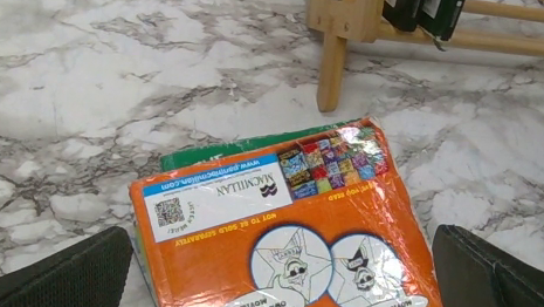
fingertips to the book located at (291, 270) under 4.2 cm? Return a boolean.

False

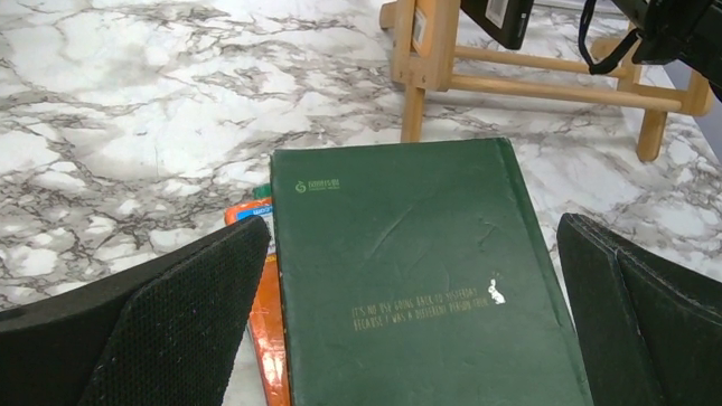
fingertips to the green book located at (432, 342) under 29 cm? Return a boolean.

True

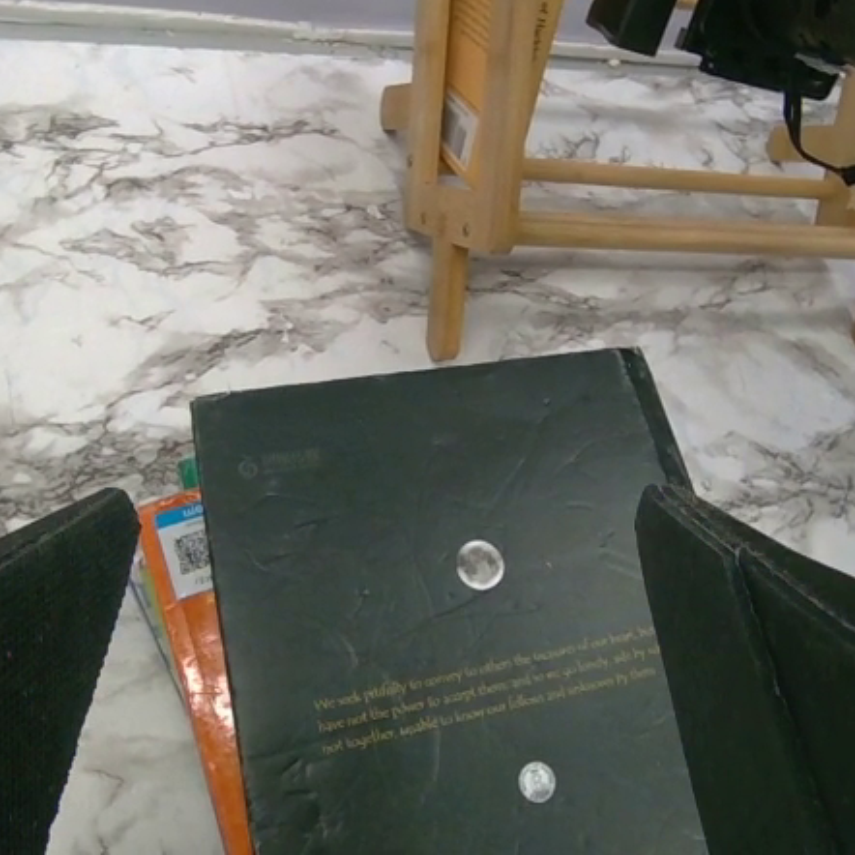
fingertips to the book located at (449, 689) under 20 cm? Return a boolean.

True

